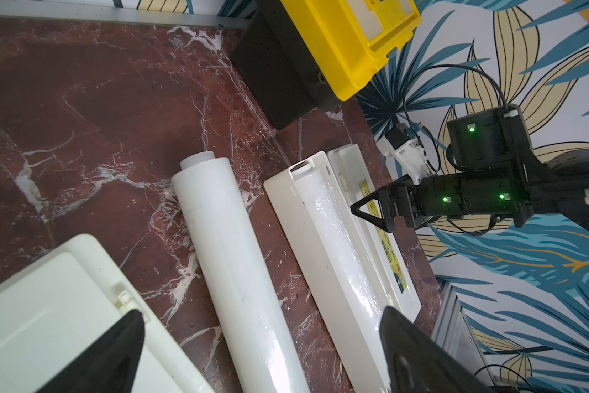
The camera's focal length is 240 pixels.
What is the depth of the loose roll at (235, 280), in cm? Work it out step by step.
True size ≈ 6.5 cm
Edges: (208, 290), (267, 270)
Size in the image = √((267 − 208)² + (290 − 270)²) = 62 px
Depth = focal length × true size ÷ size in the image = 240 × 6.5 ÷ 62 = 25.2 cm
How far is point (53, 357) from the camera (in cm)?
13.3
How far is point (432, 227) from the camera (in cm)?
64.9
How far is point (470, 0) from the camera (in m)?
0.470
